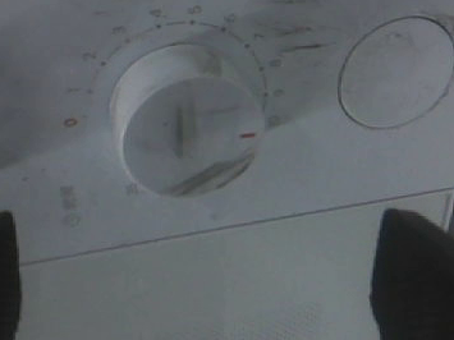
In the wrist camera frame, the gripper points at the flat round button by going up.
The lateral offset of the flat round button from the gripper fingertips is 2.3 in right.
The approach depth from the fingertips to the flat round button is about 2.7 in.
